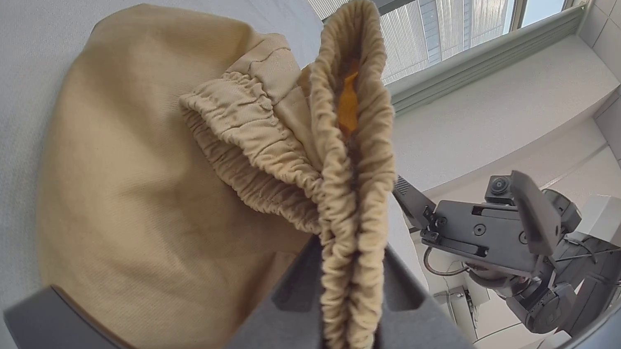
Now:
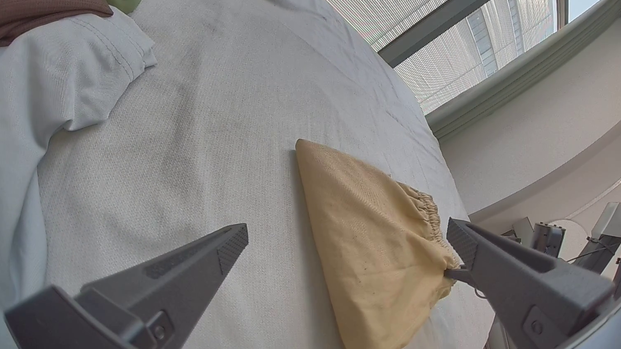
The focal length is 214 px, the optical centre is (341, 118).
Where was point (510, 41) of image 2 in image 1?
[459, 34]
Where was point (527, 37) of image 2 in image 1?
[477, 33]
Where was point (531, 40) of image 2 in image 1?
[480, 37]
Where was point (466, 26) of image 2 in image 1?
[416, 10]
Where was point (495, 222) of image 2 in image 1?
hidden
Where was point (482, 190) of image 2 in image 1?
[413, 178]
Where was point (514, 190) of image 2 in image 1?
[445, 180]
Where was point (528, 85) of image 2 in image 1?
[469, 81]
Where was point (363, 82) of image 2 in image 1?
[287, 32]
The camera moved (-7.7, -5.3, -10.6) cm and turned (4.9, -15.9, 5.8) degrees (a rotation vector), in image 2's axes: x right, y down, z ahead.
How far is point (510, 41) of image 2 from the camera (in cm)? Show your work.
Same point in image 1: (459, 34)
Lens distortion: too large to triangulate
Depth by eye ≈ 139.5 cm
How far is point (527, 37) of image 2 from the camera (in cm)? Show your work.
Same point in image 1: (477, 33)
Lens distortion: too large to triangulate
Depth by eye ≈ 137.1 cm
